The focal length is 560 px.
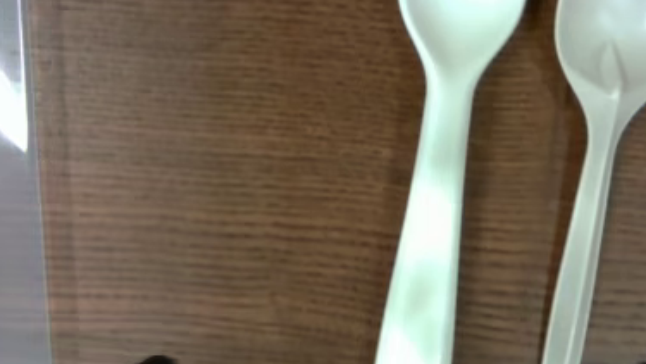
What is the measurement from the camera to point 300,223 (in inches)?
6.39

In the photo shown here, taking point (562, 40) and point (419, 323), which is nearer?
point (562, 40)

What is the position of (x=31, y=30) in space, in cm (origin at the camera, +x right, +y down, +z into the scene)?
(-7.9, -4.2, 16.5)

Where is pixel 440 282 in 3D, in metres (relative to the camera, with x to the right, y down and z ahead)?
(0.034, 0.028, 0.156)

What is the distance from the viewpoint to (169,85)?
0.531 ft

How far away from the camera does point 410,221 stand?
0.16 metres

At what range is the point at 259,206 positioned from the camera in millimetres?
163

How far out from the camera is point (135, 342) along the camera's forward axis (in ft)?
0.57

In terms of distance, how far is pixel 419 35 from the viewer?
0.475 feet

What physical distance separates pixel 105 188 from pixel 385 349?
0.09 meters

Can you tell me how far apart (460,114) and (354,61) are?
33 millimetres

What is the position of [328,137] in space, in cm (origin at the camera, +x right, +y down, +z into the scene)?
(0.2, -1.2, 15.8)

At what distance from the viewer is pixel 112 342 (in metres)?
0.17

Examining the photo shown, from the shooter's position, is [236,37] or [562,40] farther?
[236,37]

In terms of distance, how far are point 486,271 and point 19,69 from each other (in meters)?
0.14

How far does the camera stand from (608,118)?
0.14 meters

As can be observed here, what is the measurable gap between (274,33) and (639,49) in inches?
3.80

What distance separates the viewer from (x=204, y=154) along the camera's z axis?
163mm

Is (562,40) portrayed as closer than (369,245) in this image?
Yes

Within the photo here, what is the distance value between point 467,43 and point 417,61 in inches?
0.60

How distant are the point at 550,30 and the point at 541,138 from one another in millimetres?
30
